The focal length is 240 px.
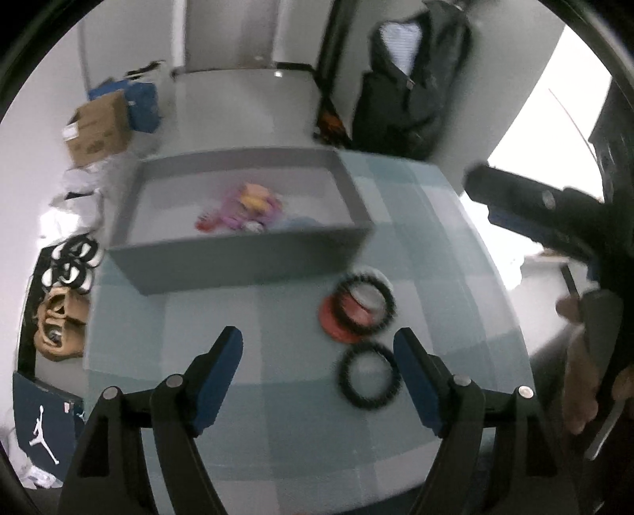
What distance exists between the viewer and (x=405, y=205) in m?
0.269

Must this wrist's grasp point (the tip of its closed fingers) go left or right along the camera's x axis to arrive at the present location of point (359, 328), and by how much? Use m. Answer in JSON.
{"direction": "right", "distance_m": 0.031}

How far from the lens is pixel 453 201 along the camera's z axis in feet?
0.971

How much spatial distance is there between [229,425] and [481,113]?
0.579m

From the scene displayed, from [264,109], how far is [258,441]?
145.9 centimetres

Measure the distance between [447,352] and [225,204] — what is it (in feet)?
0.772

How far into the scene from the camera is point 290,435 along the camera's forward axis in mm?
132

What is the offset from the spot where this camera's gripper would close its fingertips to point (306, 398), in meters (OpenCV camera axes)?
(-0.006, 0.051, 0.017)

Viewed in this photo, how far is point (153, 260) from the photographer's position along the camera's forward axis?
127mm

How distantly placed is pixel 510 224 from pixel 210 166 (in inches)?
9.63

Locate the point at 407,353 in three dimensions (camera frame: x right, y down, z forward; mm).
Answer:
(38, 35, 93)

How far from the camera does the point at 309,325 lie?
0.175m

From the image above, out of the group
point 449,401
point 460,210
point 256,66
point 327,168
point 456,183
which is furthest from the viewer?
point 256,66

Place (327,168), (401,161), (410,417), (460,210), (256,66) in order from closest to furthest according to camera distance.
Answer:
(410,417) < (327,168) < (460,210) < (401,161) < (256,66)

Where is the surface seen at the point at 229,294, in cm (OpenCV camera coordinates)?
(-6.6, 1.8, 17.5)

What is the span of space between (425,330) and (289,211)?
0.533 ft

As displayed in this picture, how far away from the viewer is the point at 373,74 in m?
0.373

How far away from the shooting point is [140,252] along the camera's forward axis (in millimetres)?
117

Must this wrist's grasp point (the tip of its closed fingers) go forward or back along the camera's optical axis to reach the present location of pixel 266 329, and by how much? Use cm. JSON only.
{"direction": "forward", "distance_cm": 3.7}

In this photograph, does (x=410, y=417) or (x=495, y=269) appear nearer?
(x=410, y=417)

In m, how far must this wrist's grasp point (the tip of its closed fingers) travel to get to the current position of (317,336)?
0.044

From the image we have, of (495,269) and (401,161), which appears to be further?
(401,161)

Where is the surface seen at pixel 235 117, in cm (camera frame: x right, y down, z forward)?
(-43.1, -81.1, 105.8)

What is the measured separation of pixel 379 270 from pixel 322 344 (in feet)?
0.280

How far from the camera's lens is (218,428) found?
125mm

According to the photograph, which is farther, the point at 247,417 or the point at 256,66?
the point at 256,66

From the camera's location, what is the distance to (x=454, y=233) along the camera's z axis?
26.1cm
